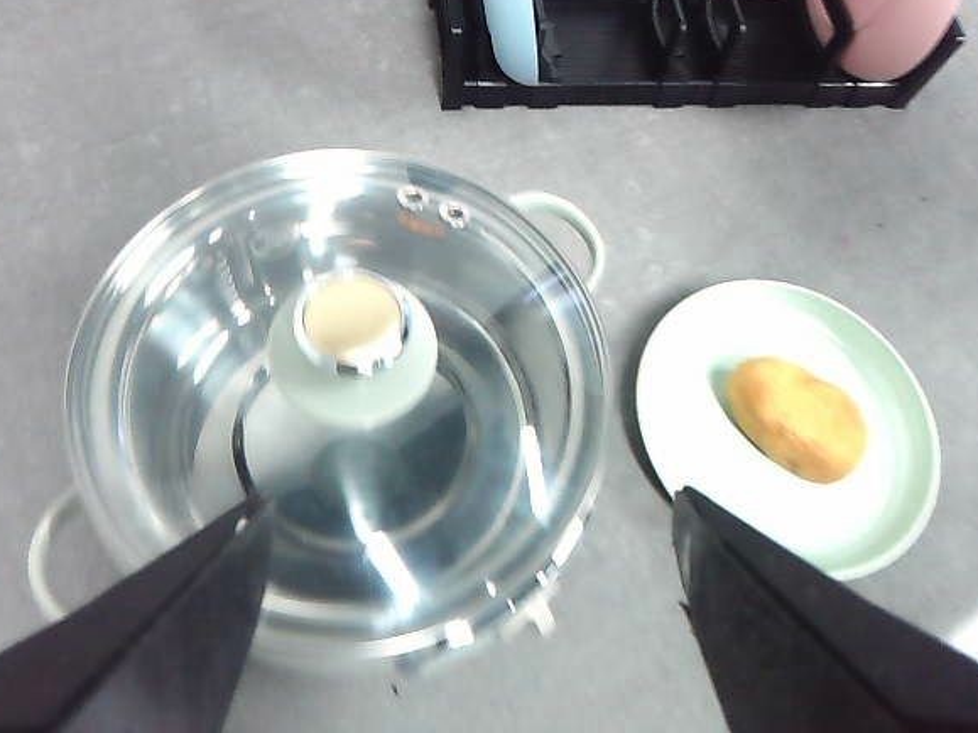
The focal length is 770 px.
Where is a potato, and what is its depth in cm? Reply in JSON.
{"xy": [803, 419], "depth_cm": 48.4}
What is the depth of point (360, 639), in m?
0.312
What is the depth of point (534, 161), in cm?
60.4
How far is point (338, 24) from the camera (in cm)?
64.0
